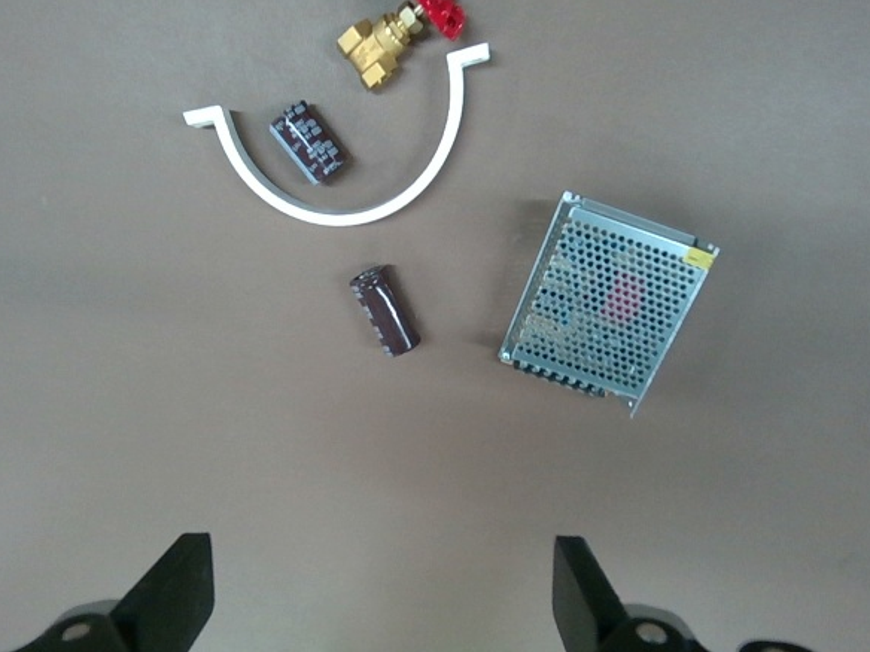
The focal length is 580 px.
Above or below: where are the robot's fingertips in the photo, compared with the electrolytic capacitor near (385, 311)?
Below.
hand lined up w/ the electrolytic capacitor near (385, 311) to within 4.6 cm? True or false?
False.
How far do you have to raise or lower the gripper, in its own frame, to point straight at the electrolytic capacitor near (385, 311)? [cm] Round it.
up: 7
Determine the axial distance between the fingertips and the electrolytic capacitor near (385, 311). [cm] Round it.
25
